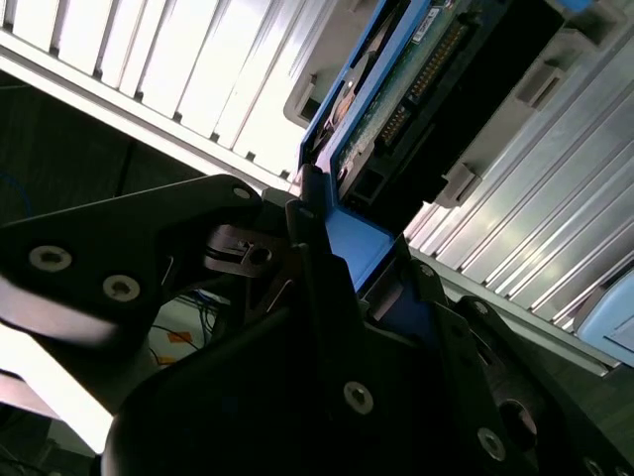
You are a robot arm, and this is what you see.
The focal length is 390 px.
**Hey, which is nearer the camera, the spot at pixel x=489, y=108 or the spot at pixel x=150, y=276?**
The spot at pixel x=150, y=276

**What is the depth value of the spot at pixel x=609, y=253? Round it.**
45 cm

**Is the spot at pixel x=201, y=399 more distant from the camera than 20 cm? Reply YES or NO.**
NO

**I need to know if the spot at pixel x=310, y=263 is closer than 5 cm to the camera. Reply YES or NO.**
NO

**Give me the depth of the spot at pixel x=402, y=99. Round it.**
12 cm

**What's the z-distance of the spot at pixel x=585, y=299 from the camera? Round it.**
49 cm

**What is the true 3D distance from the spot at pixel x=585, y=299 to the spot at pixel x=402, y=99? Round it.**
50 cm

